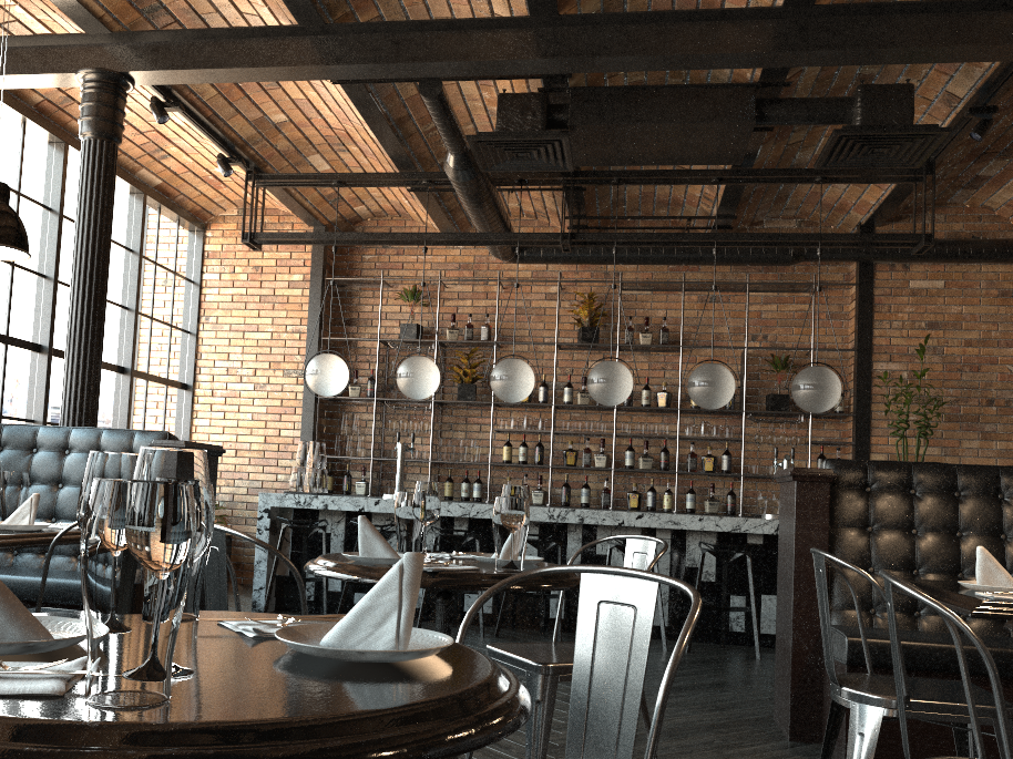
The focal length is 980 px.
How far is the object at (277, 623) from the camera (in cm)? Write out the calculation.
Opposite edges: (221, 627), (338, 619)
True span ≈ 17.2 cm
Span in the image = √((338 − 221)² + (627 − 619)²) = 117 px
Depth = focal length × true span / span in the image = 980 × 17.2 / 117 = 144.1 cm
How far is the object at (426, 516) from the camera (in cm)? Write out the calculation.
Opposite edges: (422, 482), (423, 551)
True span ≈ 22.2 cm
Span in the image = √((423 − 422)² + (551 − 482)²) = 69 px
Depth = focal length × true span / span in the image = 980 × 22.2 / 69 = 315.3 cm
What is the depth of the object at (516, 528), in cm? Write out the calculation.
Opposite edges: (516, 485), (511, 563)
True span ≈ 23.3 cm
Span in the image = √((516 − 511)² + (563 − 485)²) = 78 px
Depth = focal length × true span / span in the image = 980 × 23.3 / 78 = 292.7 cm
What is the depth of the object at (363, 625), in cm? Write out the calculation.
Opposite edges: (278, 639), (423, 554)
True span ≈ 22.1 cm
Span in the image = √((423 − 278)² + (639 − 554)²) = 168 px
Depth = focal length × true span / span in the image = 980 × 22.1 / 168 = 128.9 cm
